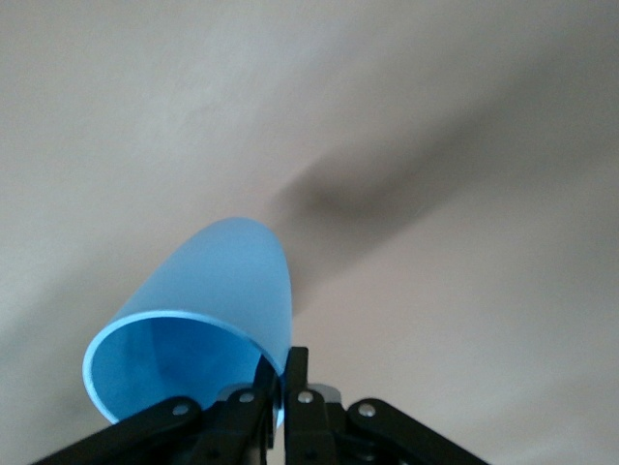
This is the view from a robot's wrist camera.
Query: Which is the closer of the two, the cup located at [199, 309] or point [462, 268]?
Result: the cup located at [199, 309]
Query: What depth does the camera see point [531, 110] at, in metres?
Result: approx. 0.298 metres
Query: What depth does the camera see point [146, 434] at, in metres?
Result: approx. 0.099 metres
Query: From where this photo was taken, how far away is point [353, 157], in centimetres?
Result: approx. 31.8 centimetres
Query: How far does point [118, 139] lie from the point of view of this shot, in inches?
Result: approx. 12.7 inches
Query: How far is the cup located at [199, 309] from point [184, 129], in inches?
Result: approx. 9.1 inches
